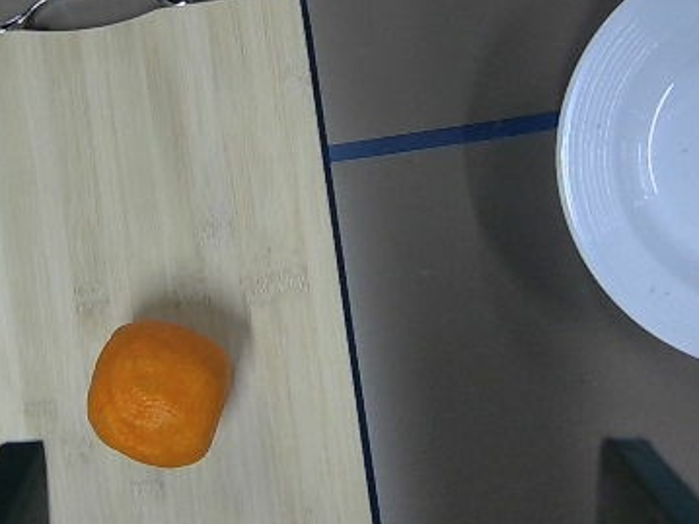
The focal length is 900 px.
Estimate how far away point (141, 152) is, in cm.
51.6
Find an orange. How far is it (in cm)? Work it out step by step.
Position in the image: (158, 396)
Edges: (133, 458), (183, 325)
Size in pixels = sqrt((183 - 133)**2 + (458 - 325)**2) = 142 px
Physical size ~ 7.0 cm
Distance from the camera = focal length * physical size / size in pixels = 900 * 7.0 / 142 = 44.4 cm
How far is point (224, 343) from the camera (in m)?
0.513
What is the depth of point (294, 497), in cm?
51.0
